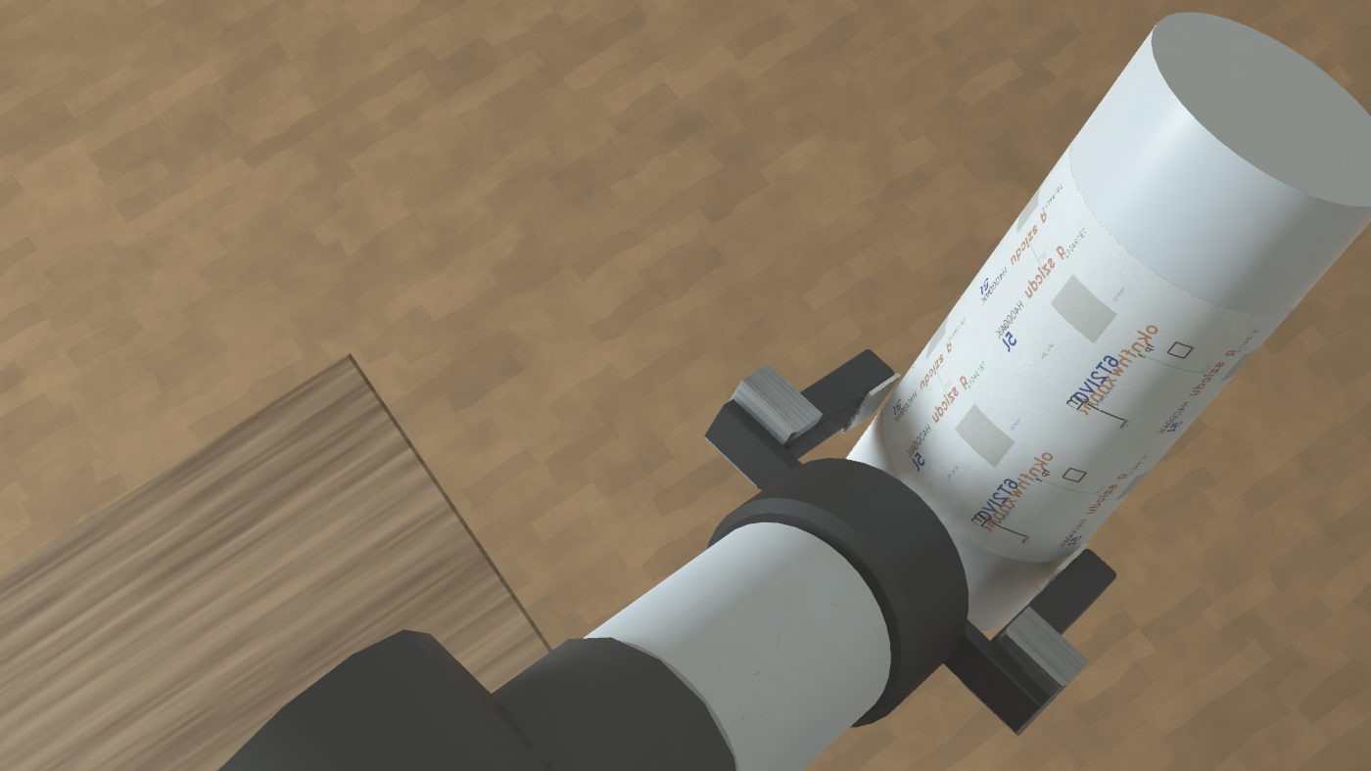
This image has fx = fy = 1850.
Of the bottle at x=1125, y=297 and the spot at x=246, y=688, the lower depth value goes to the bottle at x=1125, y=297.
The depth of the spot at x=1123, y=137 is 481 millimeters.
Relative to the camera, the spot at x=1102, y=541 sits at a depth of 1785 millimeters.
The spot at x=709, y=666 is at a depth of 437 millimeters.
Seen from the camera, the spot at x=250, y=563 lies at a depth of 835 millimeters.
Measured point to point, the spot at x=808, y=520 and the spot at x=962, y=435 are 72 millimeters apart.
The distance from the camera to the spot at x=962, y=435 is 538 millimeters.
